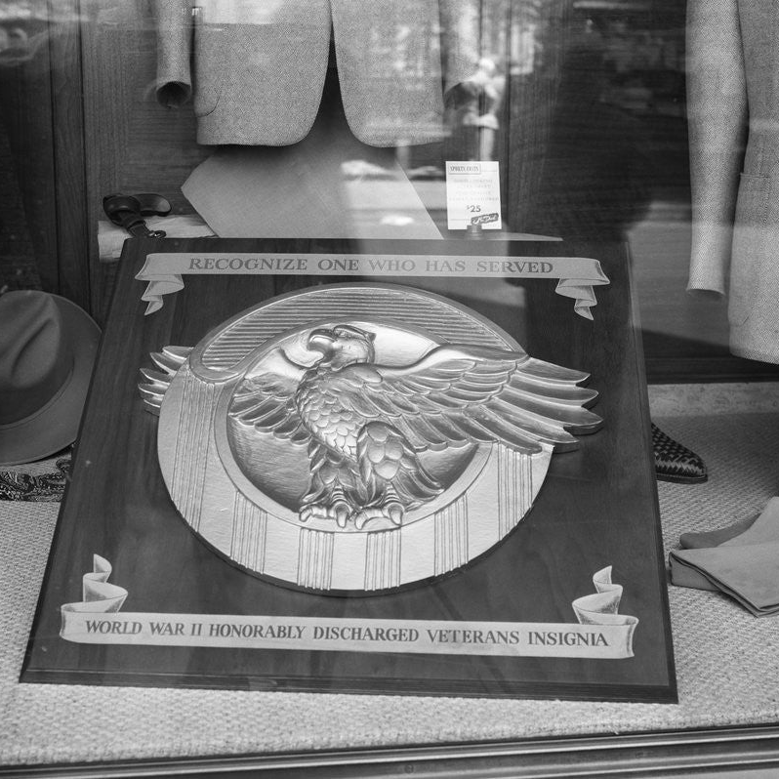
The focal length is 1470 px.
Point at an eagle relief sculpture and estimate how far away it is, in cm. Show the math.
Pixel: (359, 436)
Edge pixels: (159, 444), (599, 424)
Apparent span = sqrt((599 - 159)**2 + (444 - 424)**2) = 440 px
Actual span ~ 56.1 cm
Distance = focal length * actual span / apparent span = 1470 * 56.1 / 440 = 187.4 cm
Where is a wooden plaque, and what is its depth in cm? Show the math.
Pixel: (366, 564)
Edge pixels: (66, 494), (651, 474)
Apparent span = sqrt((651 - 66)**2 + (494 - 474)**2) = 585 px
Actual span ~ 72.6 cm
Distance = focal length * actual span / apparent span = 1470 * 72.6 / 585 = 182.4 cm
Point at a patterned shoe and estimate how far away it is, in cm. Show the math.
Pixel: (676, 460)
Edge pixels: (652, 439), (701, 481)
Apparent span = sqrt((701 - 652)**2 + (481 - 439)**2) = 65 px
Actual span ~ 10.3 cm
Distance = focal length * actual span / apparent span = 1470 * 10.3 / 65 = 232.9 cm
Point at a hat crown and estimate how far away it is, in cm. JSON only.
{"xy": [11, 360], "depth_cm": 235.4}
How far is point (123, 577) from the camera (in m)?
1.792
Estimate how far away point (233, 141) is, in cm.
221.7
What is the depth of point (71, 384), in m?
2.361
